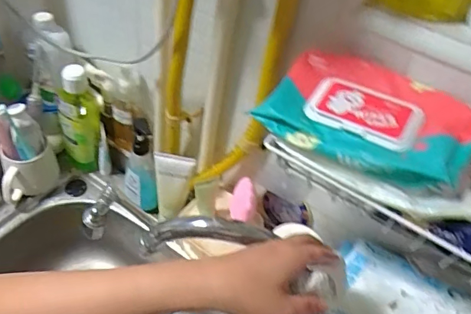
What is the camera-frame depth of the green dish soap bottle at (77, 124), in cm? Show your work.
Opposite edges: (79, 64), (79, 169)
Real size across the view ≈ 18.0 cm
Apparent size = 169 − 64 = 105 px
Focal length ≈ 450 px
Depth = focal length × real size / apparent size = 450 × 18.0 / 105 = 77.1 cm
